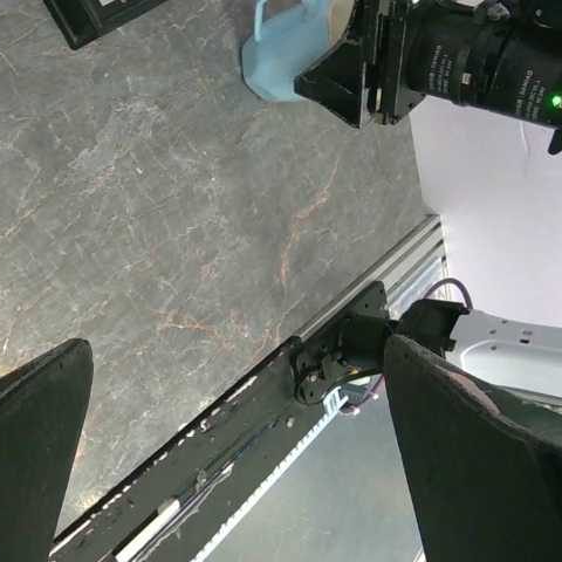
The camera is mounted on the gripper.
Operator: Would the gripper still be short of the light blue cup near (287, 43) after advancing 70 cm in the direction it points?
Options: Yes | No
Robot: No
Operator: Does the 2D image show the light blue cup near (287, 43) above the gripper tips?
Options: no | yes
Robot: yes
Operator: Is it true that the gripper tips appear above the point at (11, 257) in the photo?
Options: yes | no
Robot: no
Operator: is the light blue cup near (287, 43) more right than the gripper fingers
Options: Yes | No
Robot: Yes
